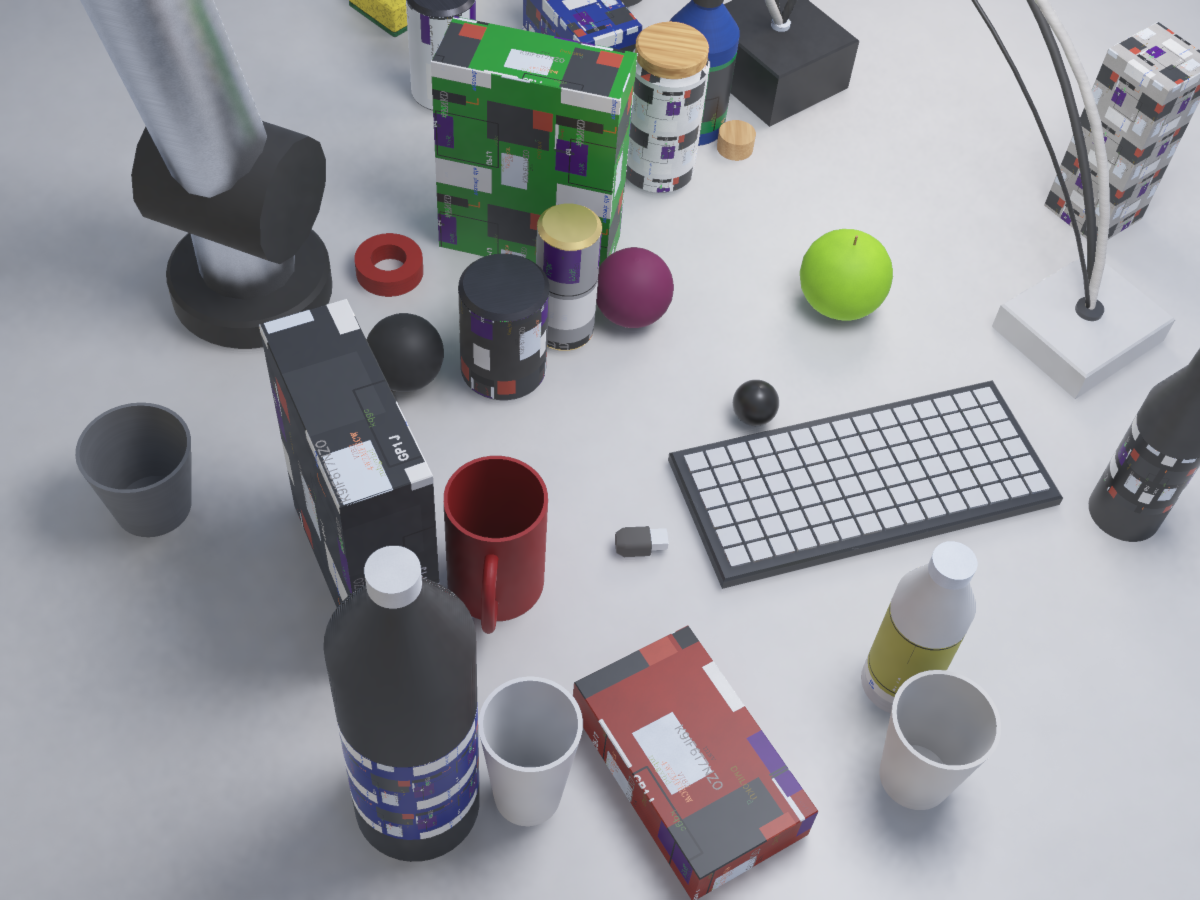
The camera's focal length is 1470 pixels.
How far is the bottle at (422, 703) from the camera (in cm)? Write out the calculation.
Actual size ≈ 8.5 cm
Opposite edges: (334, 705), (477, 702)
Size in pixels = √((477 - 334)² + (705 - 702)²) = 143 px
Distance = focal length · actual size / size in pixels = 1470 · 8.5 / 143 = 87.4 cm
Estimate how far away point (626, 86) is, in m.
1.190
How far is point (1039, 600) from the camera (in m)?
1.169
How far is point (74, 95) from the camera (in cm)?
145.4
